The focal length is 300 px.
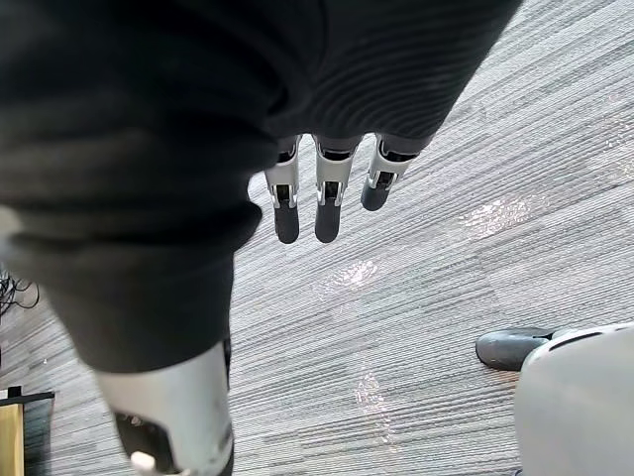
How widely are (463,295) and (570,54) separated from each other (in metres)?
0.476

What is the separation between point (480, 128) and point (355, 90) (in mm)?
639

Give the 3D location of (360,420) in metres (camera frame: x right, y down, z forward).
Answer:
(0.103, 0.345, 0.597)

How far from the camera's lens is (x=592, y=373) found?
0.185m

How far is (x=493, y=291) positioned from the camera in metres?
0.519

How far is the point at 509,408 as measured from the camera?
1.570 feet

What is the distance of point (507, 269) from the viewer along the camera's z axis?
0.515 metres

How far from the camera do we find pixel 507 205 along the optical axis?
20.95 inches

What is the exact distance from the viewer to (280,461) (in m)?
0.673

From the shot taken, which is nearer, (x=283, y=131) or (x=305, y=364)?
(x=283, y=131)

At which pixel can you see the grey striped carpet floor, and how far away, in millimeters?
[476,128], 580 millimeters

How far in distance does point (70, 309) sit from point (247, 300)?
2.589 ft

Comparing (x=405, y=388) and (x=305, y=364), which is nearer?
(x=405, y=388)

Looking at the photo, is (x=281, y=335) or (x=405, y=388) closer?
(x=405, y=388)

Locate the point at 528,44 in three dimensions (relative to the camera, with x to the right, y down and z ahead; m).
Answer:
(0.419, -0.390, 0.563)

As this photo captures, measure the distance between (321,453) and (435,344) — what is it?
0.337 metres

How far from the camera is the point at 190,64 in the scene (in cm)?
3.9

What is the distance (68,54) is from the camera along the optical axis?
0.035 meters
